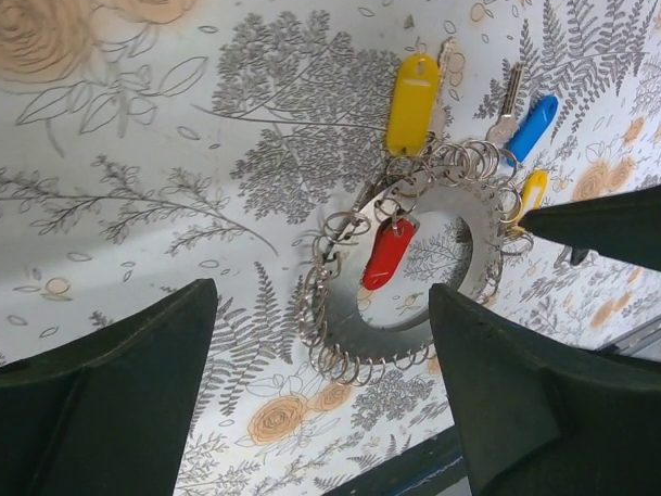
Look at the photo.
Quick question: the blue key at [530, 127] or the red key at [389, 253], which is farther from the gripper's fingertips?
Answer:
The blue key
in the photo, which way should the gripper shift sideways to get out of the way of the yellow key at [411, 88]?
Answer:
Left
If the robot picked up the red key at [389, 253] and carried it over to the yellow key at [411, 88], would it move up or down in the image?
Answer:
Up
